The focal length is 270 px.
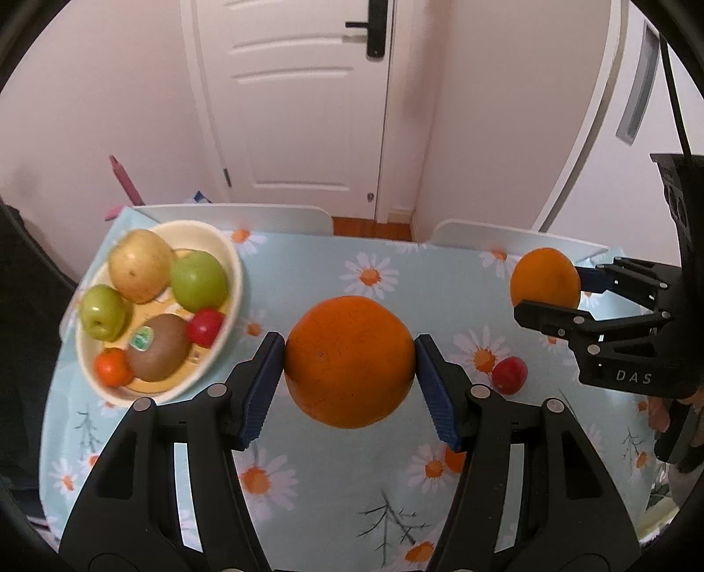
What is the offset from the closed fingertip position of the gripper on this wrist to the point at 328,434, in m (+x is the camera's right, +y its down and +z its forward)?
(-0.014, 0.075, 0.029)

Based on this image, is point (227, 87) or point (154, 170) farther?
point (227, 87)

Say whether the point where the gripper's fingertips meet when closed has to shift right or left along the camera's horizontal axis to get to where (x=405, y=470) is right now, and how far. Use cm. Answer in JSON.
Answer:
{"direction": "right", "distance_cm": 3.8}

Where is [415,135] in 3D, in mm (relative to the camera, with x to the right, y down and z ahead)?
(249, -518, 910)

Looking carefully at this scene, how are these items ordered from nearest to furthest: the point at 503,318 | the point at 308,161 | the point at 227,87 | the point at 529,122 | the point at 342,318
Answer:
the point at 342,318 < the point at 503,318 < the point at 529,122 < the point at 227,87 < the point at 308,161

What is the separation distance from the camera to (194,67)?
2.245ft

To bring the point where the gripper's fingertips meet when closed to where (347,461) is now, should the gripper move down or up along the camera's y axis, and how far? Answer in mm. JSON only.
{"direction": "down", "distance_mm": 90}

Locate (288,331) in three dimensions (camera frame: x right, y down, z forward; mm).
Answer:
(-49, 47, 210)

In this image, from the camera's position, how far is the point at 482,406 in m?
0.063

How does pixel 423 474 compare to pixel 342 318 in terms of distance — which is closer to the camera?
pixel 342 318

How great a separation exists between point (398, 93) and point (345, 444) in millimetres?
1004

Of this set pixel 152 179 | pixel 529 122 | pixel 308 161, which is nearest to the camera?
pixel 529 122

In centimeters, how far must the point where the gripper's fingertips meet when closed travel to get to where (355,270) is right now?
12.8

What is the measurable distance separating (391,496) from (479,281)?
0.683 ft

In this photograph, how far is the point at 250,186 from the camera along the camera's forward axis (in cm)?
125.3

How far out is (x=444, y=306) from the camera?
23.1 centimetres

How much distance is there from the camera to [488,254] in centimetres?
26.7

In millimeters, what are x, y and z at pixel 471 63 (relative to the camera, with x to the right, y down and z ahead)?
(306, -524, 475)

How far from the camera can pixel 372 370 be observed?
9.0 centimetres

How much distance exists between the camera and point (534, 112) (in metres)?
0.288

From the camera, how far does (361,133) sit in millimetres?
955

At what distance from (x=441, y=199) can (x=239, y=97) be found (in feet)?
2.953

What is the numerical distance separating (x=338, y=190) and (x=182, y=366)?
3.657ft

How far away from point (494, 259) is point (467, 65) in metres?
0.596

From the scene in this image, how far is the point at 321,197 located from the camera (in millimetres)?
1232

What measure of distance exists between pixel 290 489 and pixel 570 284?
22.6 cm

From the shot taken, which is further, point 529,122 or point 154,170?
point 154,170
